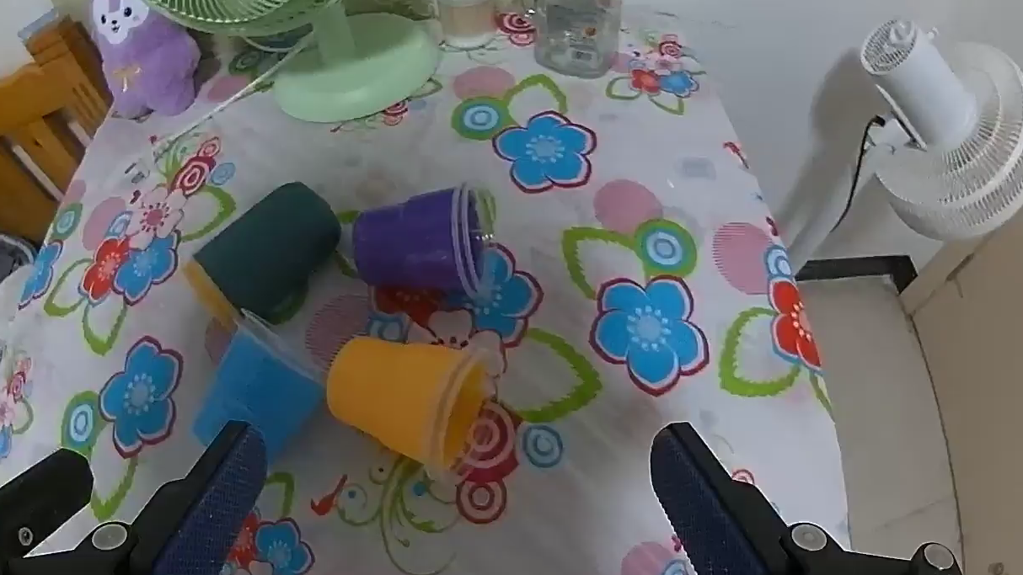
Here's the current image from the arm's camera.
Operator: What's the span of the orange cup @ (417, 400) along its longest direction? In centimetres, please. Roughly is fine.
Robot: 9 cm.
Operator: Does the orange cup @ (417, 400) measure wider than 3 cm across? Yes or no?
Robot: Yes.
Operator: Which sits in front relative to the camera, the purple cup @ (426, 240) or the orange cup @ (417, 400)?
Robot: The orange cup.
